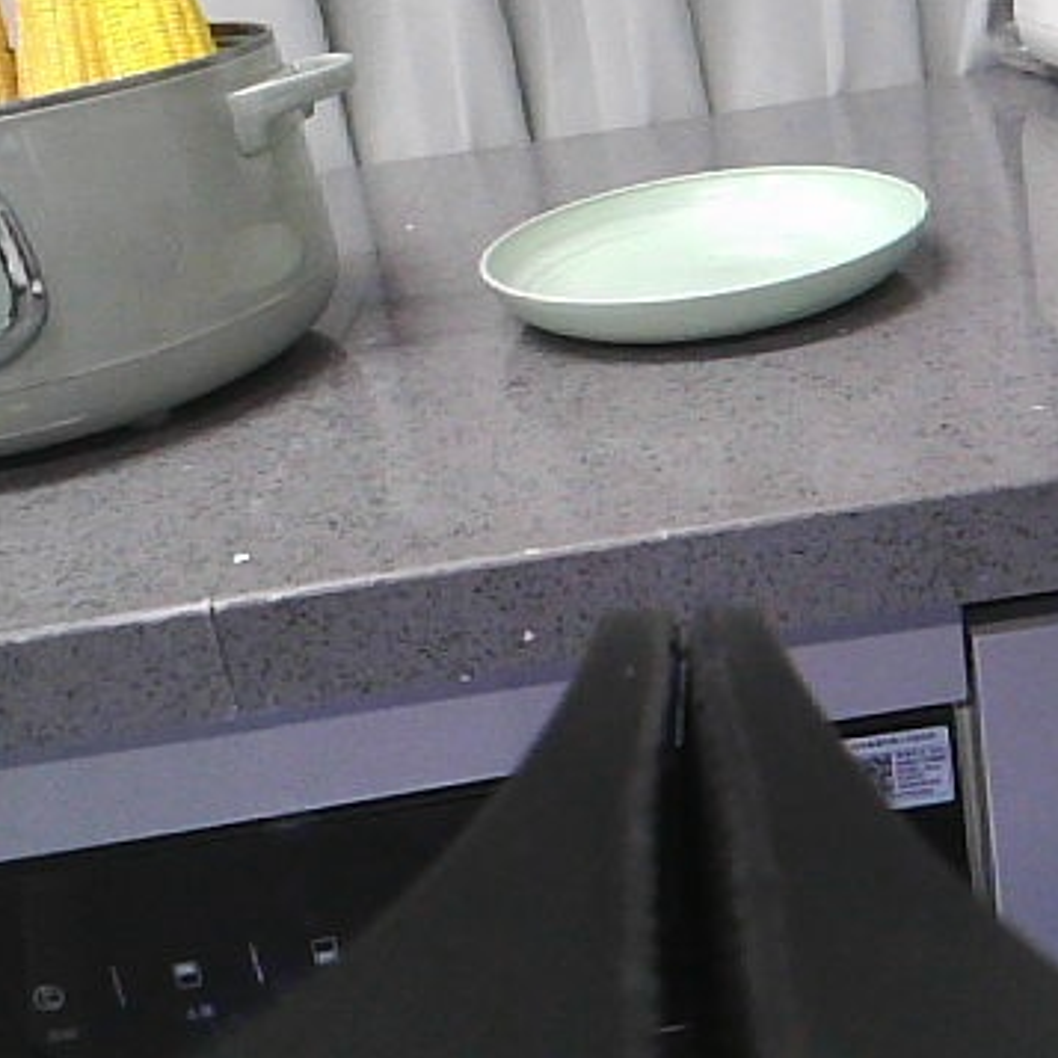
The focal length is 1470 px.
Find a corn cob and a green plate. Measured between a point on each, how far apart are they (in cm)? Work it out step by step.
Corn cob: pixel (146, 10), depth ≈ 66.0 cm
Green plate: pixel (721, 250), depth ≈ 71.4 cm
Offset in the image plane ≈ 27.8 cm
Depth offset = 71.4 − 66.0 = 5.4 cm
Straight-line distance = √(offset in the image plane² + depth offset²) = √(27.8² + 5.4²) = 28.3 cm
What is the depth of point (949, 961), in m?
0.07
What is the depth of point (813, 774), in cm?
9.0
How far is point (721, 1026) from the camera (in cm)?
8.5
